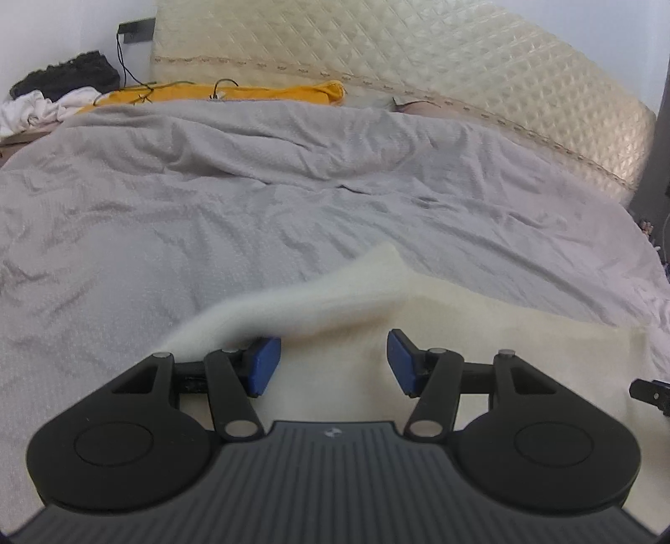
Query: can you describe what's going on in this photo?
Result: a black gripper with two blue-tipped fingers is in front of a bed with a wrinkled grey cover. a cream-coloured cloth is spread over the near part of the bed, and there's a padded cream headboard at the back. some orange, black and white fabric lies toward the back left, along with a few dark cables.
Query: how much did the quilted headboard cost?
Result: can't tell from the photo
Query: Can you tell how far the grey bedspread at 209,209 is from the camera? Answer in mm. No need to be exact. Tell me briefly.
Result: That's 342 millimetres.
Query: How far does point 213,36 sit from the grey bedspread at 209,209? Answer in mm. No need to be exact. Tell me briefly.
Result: Looks like 733 millimetres.
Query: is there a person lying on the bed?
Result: no, nobody is on the bed.
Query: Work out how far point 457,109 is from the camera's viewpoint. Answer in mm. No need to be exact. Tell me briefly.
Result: About 778 millimetres.
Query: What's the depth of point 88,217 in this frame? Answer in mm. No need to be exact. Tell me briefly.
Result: Depth: 292 millimetres.
